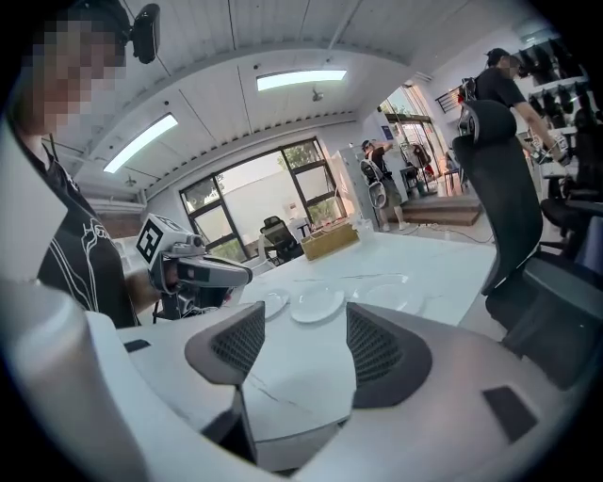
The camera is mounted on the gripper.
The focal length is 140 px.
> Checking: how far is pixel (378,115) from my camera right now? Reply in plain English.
The z-distance from the camera to pixel (378,115) is 3.19 metres.
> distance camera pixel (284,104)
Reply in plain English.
The picture puts pixel (284,104) at a depth of 2.03 metres.
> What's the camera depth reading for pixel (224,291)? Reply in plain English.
The camera is separated from pixel (224,291) by 0.20 metres.
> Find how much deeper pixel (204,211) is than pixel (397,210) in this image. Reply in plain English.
The depth offset of pixel (204,211) relative to pixel (397,210) is 0.57 metres.
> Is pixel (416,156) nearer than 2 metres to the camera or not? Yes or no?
no
